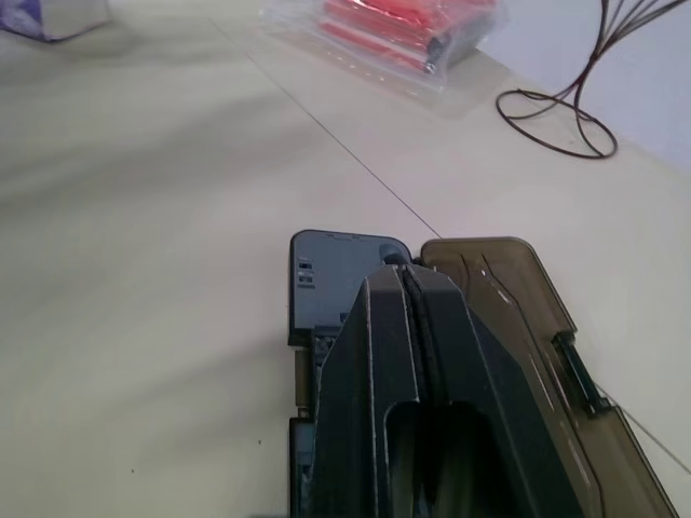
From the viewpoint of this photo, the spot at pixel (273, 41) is fifty-six centimetres away.
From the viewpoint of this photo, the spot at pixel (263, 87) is forty-seven centimetres away.
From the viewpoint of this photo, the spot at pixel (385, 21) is fifty-two centimetres away.
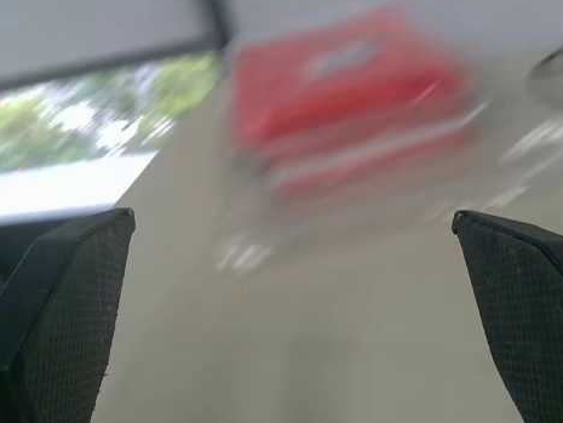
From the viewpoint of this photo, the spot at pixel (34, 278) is six centimetres away.
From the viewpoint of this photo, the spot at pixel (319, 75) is forty-one centimetres away.
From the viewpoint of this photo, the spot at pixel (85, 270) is seven centimetres away.
